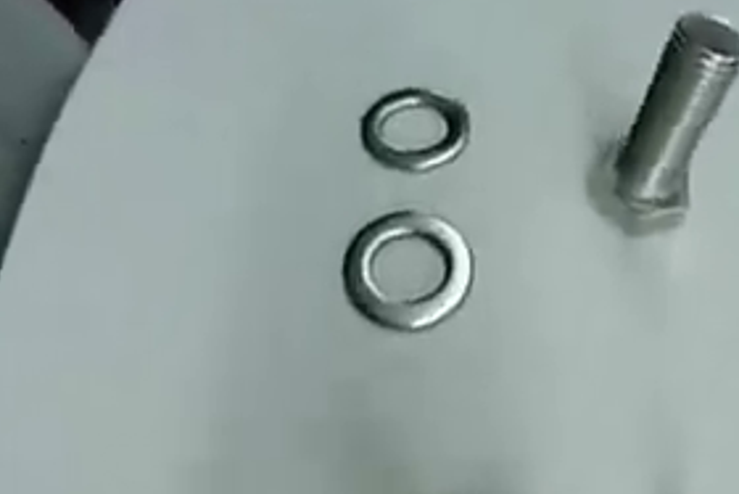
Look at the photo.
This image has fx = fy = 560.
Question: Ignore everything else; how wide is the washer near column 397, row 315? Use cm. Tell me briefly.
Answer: The span of the washer near column 397, row 315 from edge to edge is 3.5 cm.

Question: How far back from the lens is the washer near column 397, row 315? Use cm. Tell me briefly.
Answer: The camera is separated from the washer near column 397, row 315 by 14.9 cm.

